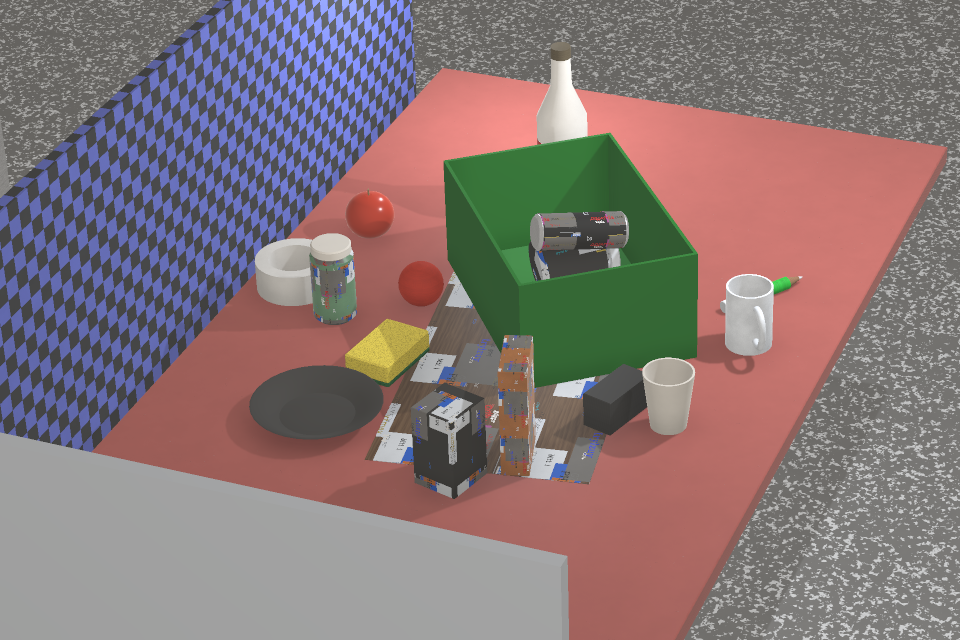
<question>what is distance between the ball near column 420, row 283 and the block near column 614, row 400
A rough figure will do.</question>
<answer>About 0.4 metres.</answer>
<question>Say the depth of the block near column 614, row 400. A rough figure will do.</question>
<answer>About 3.8 metres.</answer>
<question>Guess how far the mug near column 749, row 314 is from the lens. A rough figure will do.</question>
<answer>About 3.9 metres.</answer>
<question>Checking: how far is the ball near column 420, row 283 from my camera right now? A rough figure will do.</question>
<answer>About 4.0 metres.</answer>
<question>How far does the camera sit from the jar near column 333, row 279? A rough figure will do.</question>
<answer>About 4.0 metres.</answer>
